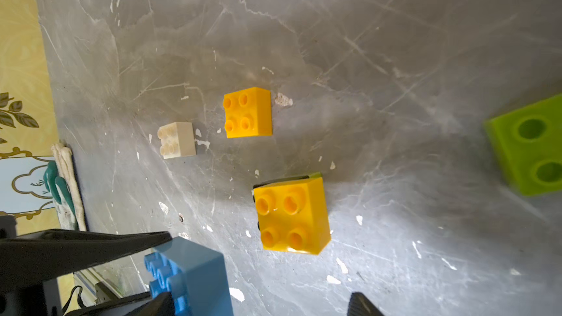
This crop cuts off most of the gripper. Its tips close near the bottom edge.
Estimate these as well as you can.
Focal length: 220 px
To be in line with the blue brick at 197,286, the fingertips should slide 2.6 centimetres left.
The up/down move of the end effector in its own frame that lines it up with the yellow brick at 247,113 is 5.6 centimetres up.
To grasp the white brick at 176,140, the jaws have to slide left.
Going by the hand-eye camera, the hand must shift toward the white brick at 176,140 up.
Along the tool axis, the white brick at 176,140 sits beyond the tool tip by 14.9 centimetres.
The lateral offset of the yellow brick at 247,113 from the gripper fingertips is 0.8 centimetres left.
